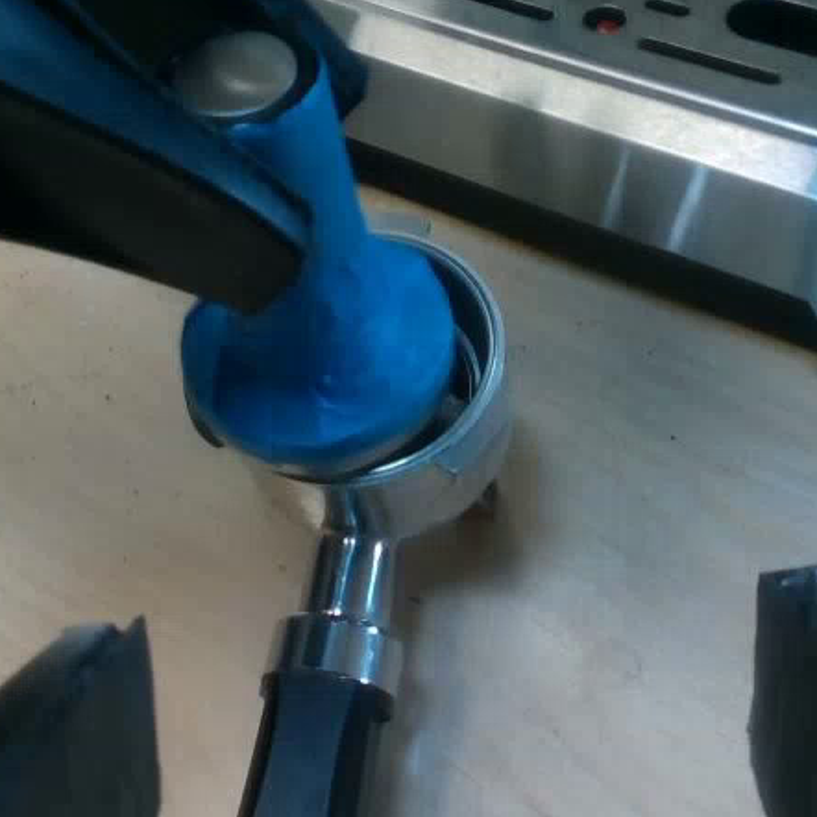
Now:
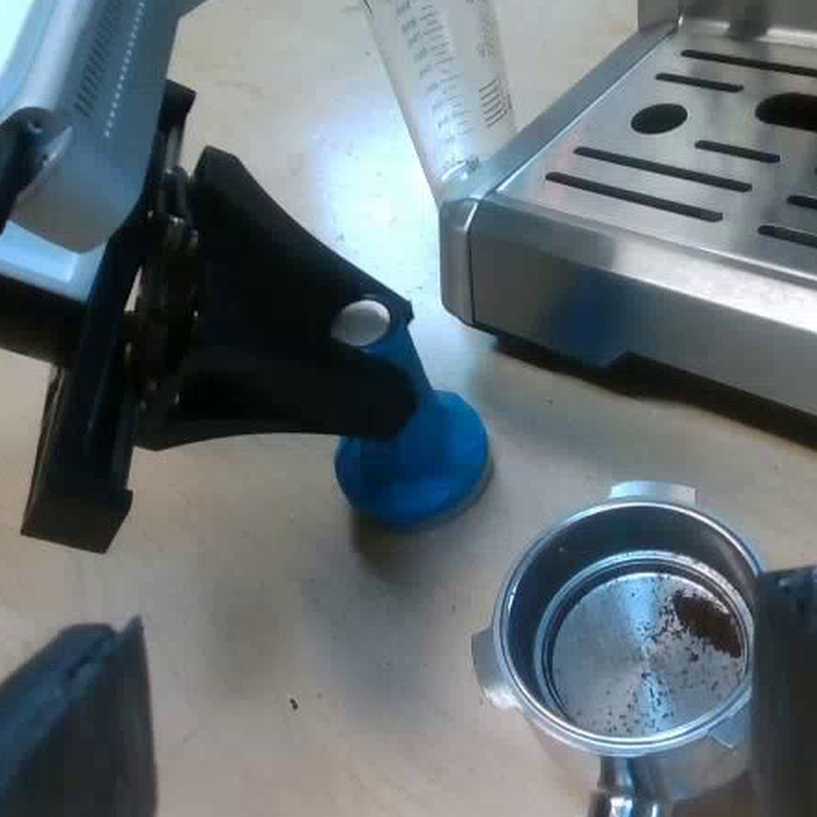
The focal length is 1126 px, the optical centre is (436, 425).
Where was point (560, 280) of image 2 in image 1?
hidden
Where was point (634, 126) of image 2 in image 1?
out of view
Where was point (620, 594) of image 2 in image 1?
hidden
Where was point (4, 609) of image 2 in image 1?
out of view
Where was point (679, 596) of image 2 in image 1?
hidden
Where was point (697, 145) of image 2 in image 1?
out of view
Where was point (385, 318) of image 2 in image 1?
moved
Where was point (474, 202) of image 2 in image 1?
out of view
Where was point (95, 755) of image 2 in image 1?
on the gripper
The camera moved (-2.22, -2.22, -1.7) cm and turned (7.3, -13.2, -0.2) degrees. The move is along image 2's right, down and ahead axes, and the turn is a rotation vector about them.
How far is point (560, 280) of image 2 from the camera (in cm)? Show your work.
In image 1: hidden, so can't triangulate
Depth by eye ≈ 35.3 cm
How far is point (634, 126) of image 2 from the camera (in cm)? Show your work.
In image 1: out of view, so can't triangulate
Depth by eye ≈ 38.7 cm
